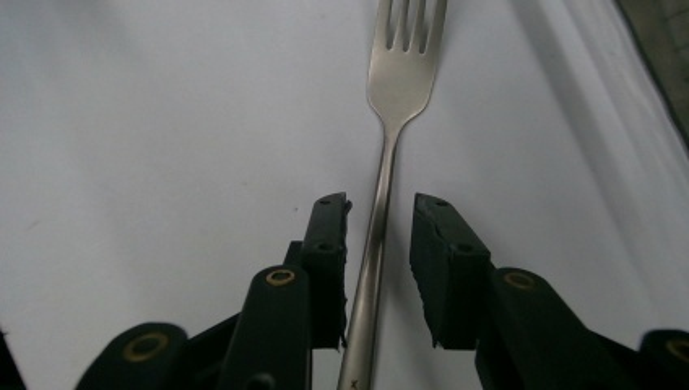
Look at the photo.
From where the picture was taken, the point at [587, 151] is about 12.3cm away.
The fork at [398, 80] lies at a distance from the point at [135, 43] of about 10.2cm.
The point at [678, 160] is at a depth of 12.1cm.
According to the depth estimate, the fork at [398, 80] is 12.7cm from the camera.
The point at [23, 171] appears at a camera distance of 13.9cm.
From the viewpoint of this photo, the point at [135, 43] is 13.5cm away.
